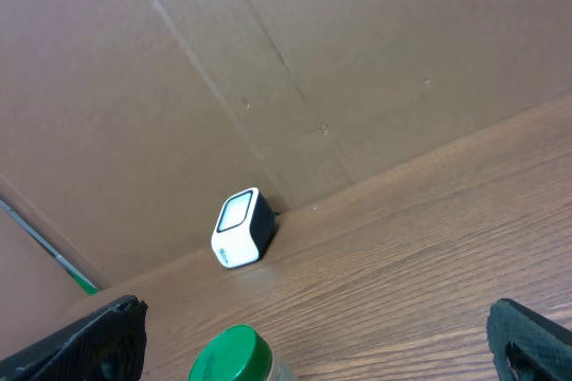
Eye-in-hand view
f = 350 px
To line the gripper up with the round green lid, it needs to move 7.2 centimetres to the left.
To be aimed dead at the round green lid, I should move in my camera view down.
The round green lid appears at a camera distance of 27.0 centimetres.
